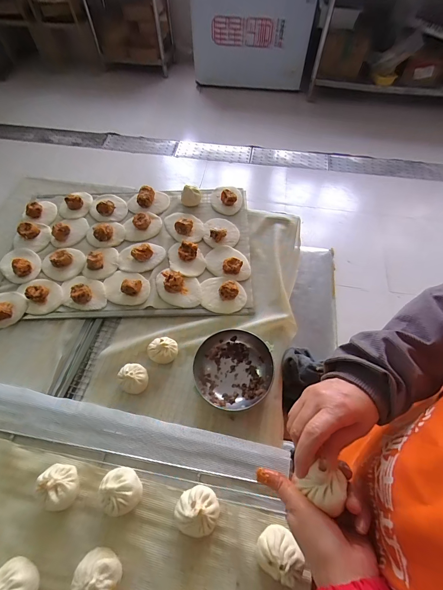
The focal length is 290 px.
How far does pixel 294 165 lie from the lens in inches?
88.26

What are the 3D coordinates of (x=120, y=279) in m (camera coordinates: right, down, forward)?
(-0.230, -0.034, 0.662)

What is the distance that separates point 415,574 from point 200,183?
8.105ft

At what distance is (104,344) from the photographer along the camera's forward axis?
607mm

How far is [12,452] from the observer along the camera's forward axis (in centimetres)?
43.6

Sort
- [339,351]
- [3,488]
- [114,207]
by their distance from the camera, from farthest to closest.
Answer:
[114,207], [3,488], [339,351]

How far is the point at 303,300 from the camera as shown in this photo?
0.713m

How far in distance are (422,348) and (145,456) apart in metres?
0.403

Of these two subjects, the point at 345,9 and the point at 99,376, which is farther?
the point at 345,9

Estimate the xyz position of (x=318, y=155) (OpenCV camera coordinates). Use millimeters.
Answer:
(762, -1101, 2281)

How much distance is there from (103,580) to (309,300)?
611mm

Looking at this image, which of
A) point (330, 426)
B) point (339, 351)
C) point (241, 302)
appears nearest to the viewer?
point (330, 426)

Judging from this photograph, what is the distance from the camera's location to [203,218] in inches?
30.48

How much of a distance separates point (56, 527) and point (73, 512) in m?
0.025

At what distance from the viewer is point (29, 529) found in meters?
0.393

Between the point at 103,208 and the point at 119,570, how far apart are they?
2.375 feet

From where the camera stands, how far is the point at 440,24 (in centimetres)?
178.1

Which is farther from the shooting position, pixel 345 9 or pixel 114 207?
pixel 345 9

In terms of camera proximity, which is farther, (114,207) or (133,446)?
(114,207)

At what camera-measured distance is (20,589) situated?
13.29 inches

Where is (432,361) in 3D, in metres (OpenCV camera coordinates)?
(0.231, 0.072, 0.317)

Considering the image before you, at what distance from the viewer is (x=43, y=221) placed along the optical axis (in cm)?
76.9

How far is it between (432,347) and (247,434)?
1.078 feet
